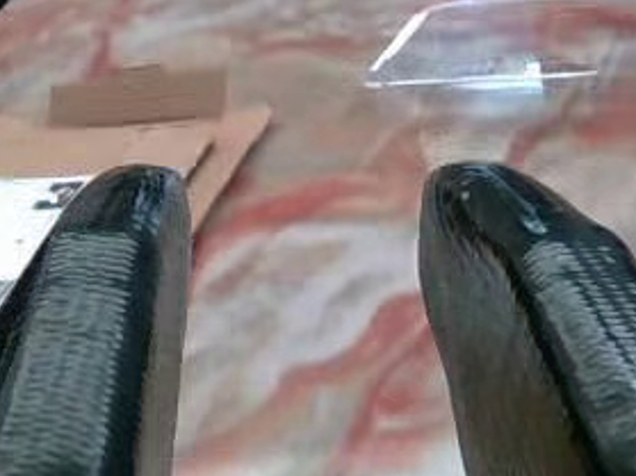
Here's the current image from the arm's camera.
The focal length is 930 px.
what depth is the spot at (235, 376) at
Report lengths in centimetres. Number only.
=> 28.1
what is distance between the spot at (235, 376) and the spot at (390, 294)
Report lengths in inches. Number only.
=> 2.2
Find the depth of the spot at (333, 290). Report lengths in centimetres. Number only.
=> 30.8
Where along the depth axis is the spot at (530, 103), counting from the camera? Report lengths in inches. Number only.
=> 15.4
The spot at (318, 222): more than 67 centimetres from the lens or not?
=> no
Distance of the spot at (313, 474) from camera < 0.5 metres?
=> yes
